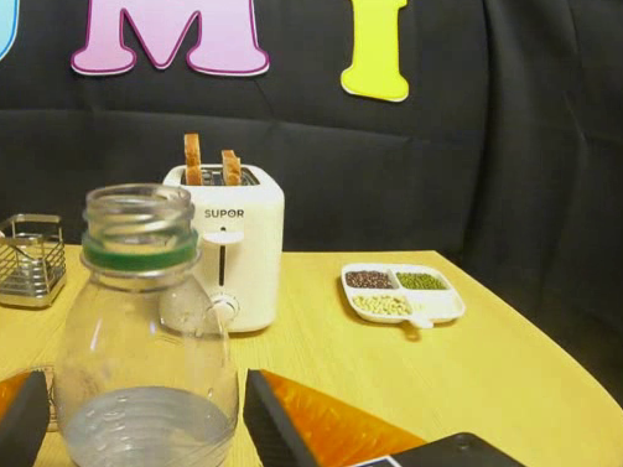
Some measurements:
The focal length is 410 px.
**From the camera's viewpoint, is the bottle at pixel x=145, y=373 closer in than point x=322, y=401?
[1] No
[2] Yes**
2

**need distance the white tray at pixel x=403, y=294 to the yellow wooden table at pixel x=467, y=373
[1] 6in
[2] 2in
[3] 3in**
1

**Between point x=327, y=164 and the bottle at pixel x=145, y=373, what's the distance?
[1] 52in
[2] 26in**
2

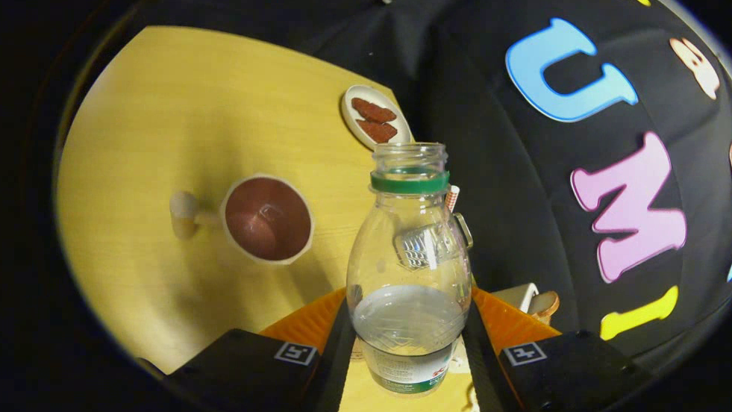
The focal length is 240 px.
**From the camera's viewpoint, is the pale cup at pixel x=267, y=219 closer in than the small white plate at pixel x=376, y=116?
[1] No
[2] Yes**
2

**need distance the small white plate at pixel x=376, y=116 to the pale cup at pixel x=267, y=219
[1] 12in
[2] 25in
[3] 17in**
3

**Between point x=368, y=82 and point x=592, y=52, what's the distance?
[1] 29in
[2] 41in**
1

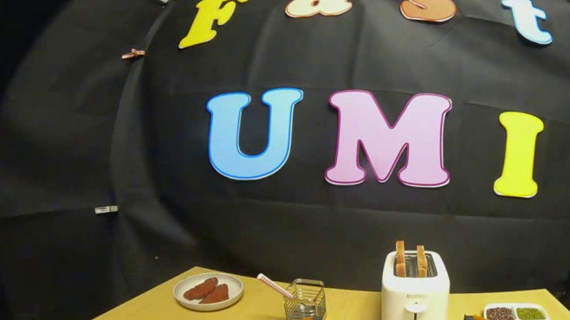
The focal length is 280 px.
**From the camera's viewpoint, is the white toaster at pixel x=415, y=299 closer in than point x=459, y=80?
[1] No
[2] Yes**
2

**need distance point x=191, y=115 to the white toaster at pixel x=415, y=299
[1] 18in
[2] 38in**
2

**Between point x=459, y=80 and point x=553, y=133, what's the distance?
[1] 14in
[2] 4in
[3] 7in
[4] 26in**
1

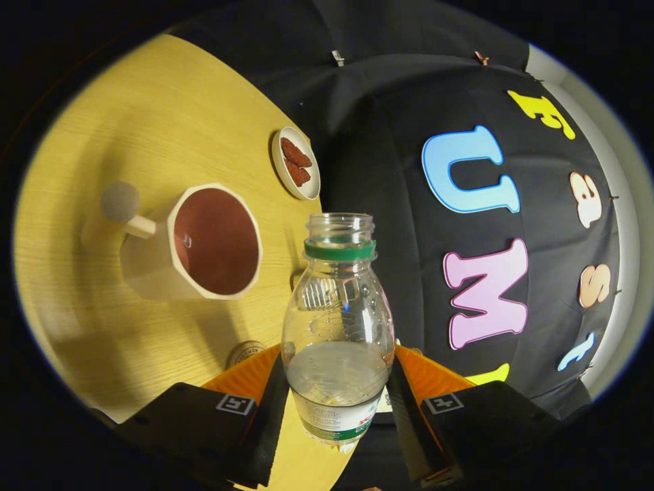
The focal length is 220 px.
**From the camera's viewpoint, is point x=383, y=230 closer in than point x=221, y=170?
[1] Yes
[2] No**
2

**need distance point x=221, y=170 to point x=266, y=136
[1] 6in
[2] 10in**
2

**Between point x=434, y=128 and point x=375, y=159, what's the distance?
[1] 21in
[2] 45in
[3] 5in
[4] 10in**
4

